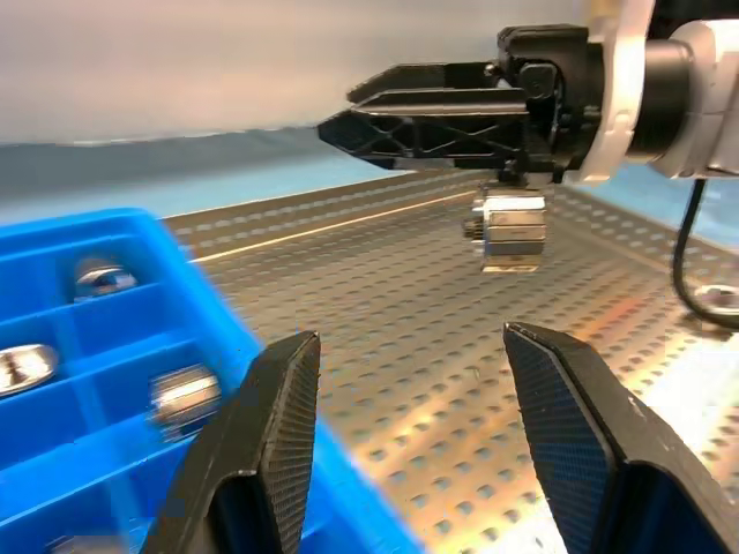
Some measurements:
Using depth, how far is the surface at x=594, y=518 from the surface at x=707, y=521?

1.5 centimetres

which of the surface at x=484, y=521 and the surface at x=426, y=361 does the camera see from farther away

The surface at x=426, y=361

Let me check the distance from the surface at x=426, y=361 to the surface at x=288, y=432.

30.3 centimetres

